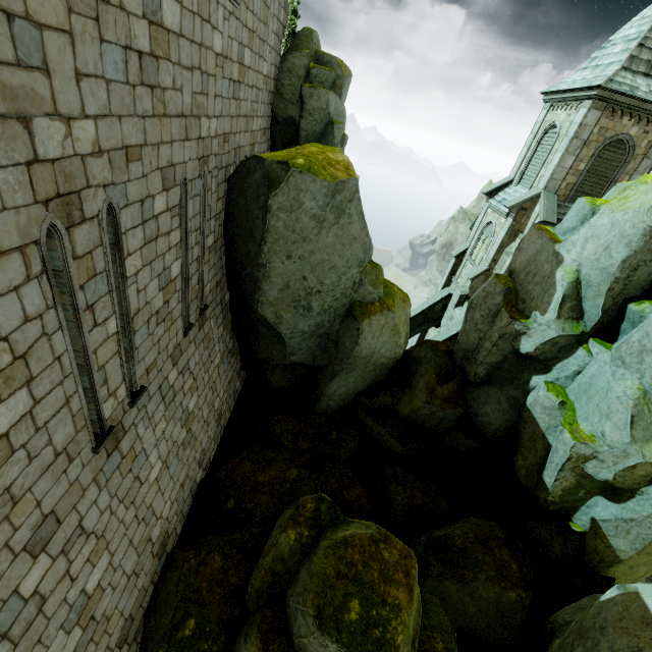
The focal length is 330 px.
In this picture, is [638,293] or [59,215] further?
[638,293]

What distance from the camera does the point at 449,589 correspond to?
27.4 ft

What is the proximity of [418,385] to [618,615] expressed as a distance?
23.7ft

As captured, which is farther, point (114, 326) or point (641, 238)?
point (641, 238)

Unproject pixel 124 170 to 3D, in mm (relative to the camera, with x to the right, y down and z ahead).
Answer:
(-2678, -2068, 4340)

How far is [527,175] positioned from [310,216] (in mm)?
20163

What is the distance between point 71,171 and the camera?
3.48 m

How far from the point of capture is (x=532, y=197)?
18.9m

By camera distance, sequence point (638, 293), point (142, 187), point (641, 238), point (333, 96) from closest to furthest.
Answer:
point (142, 187) → point (641, 238) → point (638, 293) → point (333, 96)

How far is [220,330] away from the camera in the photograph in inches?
411

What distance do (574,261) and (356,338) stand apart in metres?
6.22

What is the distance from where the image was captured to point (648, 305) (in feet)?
26.1

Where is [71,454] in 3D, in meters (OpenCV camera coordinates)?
(-3.59, 1.82, 4.61)

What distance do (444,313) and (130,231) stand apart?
21.6 m

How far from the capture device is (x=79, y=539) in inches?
197

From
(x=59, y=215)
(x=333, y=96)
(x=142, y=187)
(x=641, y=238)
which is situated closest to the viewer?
(x=59, y=215)

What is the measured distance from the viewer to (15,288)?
316cm

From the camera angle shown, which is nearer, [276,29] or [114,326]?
[114,326]

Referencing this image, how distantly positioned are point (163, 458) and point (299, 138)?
10.9 m

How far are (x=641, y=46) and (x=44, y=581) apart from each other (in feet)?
91.3

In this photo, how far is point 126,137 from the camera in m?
4.22

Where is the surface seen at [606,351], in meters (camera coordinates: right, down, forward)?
(7.20, 0.67, 8.36)

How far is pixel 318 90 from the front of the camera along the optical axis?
10.7 metres
